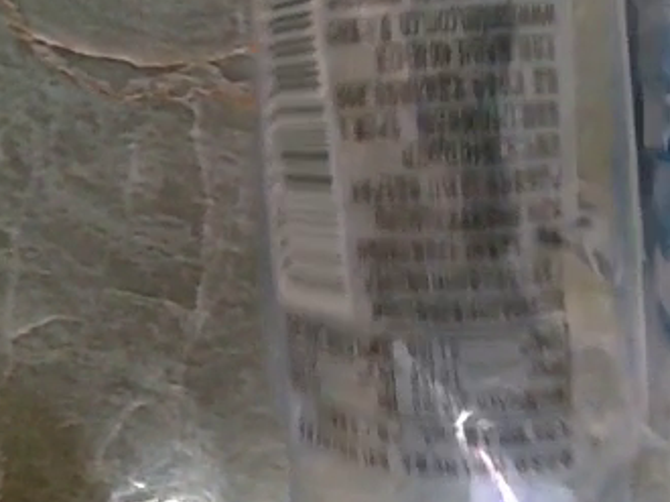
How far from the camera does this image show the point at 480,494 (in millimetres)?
87

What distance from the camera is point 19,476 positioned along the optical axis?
0.102 meters

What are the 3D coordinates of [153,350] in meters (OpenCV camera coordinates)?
(-0.023, 0.013, 0.105)

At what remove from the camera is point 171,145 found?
0.101m

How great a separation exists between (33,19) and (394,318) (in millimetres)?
52

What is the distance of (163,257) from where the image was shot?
103 millimetres

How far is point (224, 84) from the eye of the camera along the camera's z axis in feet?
0.334

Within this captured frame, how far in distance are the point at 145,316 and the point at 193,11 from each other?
0.124 feet

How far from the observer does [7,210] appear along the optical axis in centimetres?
9.6

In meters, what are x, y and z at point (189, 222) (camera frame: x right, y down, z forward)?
(-0.018, -0.004, 0.104)

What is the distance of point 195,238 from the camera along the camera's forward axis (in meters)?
0.104

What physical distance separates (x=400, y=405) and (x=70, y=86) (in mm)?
52

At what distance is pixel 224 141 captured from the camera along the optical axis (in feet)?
0.338
